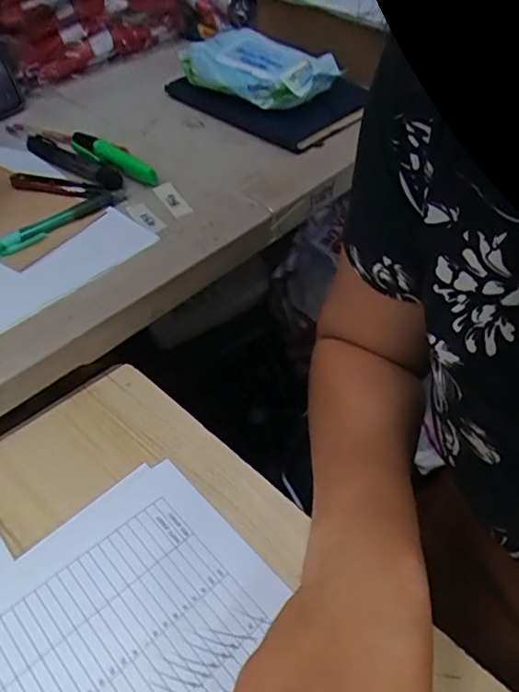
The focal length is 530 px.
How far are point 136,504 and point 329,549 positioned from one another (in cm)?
15.8

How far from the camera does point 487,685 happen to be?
0.293m

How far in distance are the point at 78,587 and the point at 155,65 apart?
67.8 cm

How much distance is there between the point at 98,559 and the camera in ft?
1.073

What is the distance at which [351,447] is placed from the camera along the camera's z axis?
1.003ft

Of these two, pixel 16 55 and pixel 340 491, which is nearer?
pixel 340 491

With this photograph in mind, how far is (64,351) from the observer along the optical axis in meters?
0.387

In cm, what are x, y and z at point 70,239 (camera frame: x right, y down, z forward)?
(-16.4, -9.2, 46.3)

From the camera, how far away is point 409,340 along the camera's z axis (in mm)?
377

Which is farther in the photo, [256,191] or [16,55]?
[16,55]

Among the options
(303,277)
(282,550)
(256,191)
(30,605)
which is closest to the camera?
(30,605)

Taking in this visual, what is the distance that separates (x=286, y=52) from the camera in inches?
23.90

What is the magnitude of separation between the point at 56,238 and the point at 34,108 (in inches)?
11.29

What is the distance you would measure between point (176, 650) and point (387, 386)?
198mm

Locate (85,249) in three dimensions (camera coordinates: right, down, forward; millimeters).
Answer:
(-155, -86, 476)

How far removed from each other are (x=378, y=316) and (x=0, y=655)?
0.307 meters

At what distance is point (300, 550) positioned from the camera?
0.342 meters

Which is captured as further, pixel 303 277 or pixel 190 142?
pixel 303 277

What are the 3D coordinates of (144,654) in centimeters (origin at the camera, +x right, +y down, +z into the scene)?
(-6.3, 17.0, 29.4)

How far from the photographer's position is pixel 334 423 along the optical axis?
333 millimetres

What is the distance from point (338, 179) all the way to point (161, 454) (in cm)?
32.8

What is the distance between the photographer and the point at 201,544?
339mm

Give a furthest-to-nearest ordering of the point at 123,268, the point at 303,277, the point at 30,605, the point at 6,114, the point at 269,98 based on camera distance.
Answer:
the point at 303,277, the point at 6,114, the point at 269,98, the point at 123,268, the point at 30,605
